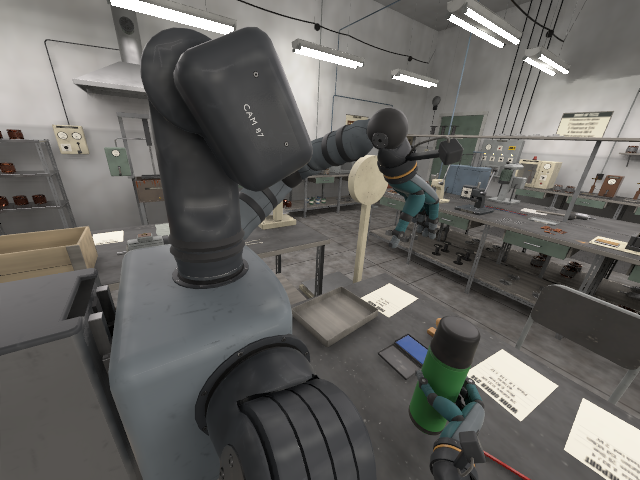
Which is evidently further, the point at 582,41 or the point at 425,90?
the point at 425,90

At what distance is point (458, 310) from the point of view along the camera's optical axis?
232.3 cm

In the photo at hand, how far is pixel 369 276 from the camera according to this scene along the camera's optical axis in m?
2.830

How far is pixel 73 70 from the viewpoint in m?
3.011

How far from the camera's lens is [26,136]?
2980 mm

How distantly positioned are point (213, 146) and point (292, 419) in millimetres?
205

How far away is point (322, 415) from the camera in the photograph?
16.8 cm

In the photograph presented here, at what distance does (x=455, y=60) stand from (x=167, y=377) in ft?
25.296

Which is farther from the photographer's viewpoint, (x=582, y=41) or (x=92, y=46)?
(x=582, y=41)

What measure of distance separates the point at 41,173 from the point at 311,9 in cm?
462.1

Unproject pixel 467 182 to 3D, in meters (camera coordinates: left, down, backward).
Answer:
(-1.947, -0.759, -3.293)

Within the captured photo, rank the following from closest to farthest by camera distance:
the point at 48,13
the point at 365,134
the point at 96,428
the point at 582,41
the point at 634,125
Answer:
the point at 96,428
the point at 365,134
the point at 48,13
the point at 634,125
the point at 582,41

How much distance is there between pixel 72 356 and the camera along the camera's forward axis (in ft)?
0.629

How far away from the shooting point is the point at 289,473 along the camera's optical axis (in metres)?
0.136

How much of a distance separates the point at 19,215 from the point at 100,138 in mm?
1375

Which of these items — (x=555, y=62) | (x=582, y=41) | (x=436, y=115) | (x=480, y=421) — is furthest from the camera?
(x=436, y=115)

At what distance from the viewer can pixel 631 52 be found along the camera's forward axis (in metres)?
3.743

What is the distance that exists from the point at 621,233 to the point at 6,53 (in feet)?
20.683

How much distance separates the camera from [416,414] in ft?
1.759

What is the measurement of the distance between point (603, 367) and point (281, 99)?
2.797m

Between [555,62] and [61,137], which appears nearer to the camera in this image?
[61,137]

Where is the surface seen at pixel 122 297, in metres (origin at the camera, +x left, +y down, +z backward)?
(0.187, 0.055, -0.237)

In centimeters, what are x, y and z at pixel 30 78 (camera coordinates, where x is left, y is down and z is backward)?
(331.1, -184.7, -285.4)
